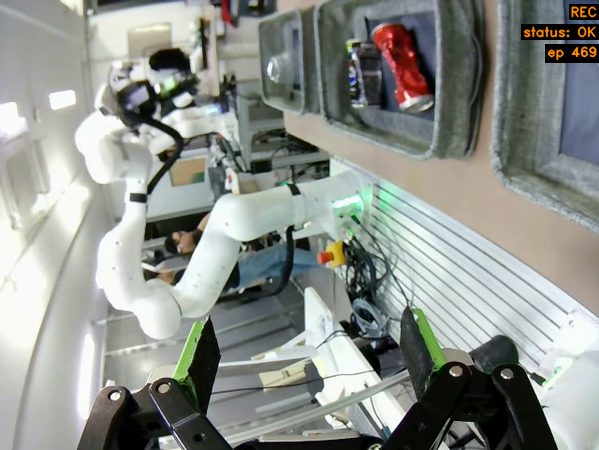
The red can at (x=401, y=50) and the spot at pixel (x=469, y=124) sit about 14.0 cm from each other.
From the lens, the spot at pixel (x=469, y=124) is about 35.6 cm away.
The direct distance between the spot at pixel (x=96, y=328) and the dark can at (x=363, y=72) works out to 405.1 cm.
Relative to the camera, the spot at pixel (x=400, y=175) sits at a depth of 54.0 cm.
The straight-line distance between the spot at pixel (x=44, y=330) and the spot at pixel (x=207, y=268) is 240.6 cm.
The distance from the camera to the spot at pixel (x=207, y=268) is 79.6 cm.
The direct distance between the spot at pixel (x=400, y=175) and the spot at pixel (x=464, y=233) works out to 19.2 cm.
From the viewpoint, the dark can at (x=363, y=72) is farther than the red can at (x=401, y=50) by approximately 8.7 cm.
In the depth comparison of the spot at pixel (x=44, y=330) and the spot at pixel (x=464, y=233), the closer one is the spot at pixel (x=464, y=233).
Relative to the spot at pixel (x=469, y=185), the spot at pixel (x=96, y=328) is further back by 300.9 cm.
